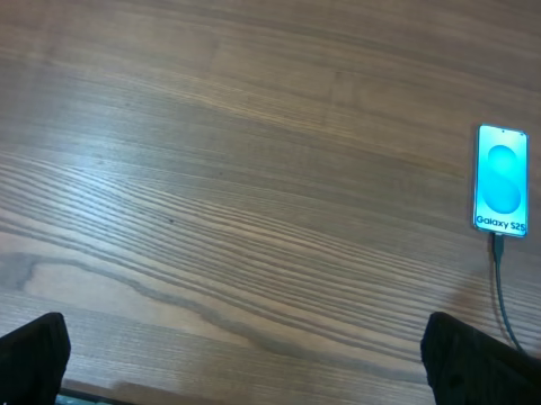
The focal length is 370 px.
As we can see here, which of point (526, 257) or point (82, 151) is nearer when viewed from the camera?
point (82, 151)

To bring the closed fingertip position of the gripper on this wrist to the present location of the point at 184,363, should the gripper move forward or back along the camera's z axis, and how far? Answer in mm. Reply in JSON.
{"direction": "forward", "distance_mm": 302}

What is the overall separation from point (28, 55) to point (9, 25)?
53 mm

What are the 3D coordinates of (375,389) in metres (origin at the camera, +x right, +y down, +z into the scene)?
(0.119, 0.212, 0.418)

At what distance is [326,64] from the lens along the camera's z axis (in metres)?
0.499

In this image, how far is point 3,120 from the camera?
16.77 inches

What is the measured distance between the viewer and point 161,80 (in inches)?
18.27

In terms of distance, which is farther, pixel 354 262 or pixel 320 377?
pixel 354 262

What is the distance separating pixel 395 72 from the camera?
510 mm

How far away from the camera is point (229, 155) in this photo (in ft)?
1.490

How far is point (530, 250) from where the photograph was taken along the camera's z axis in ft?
1.573

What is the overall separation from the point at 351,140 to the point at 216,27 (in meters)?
0.236

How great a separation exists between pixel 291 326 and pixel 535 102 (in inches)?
18.09

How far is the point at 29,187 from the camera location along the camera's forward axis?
41.4 cm

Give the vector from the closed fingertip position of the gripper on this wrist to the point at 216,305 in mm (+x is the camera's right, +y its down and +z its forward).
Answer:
(-55, 84, 319)

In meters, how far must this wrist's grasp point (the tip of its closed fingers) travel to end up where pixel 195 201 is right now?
0.354

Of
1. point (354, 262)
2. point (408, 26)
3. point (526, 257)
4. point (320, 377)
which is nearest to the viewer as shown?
point (320, 377)

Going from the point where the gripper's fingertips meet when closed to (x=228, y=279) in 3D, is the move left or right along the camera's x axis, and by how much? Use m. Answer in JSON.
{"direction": "left", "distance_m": 0.043}

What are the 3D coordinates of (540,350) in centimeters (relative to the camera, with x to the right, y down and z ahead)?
(32.3, 17.8, 45.3)

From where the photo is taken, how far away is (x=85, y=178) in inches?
16.72

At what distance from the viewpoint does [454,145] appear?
1.632 ft

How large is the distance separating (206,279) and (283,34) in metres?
0.343

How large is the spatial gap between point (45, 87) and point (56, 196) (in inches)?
5.68

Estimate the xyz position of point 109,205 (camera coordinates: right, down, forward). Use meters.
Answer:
(-0.190, 0.003, 0.422)

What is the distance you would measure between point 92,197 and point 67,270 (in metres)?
0.088

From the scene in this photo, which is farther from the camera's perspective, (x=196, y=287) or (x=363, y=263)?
(x=363, y=263)

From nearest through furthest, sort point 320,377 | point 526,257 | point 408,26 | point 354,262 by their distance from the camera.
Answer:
point 320,377 → point 354,262 → point 526,257 → point 408,26
